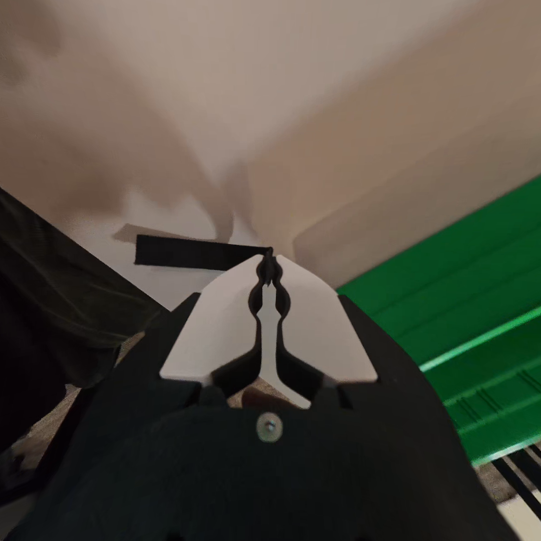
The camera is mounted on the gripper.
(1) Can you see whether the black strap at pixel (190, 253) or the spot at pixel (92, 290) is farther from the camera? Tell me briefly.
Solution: That's the spot at pixel (92, 290).
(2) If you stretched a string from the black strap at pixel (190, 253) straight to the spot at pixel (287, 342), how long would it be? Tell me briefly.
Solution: Estimated: 0.122 meters.
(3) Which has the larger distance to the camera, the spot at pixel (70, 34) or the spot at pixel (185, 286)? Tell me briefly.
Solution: The spot at pixel (185, 286) is deeper.
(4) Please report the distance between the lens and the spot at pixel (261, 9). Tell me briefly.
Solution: About 0.118 meters from the camera.
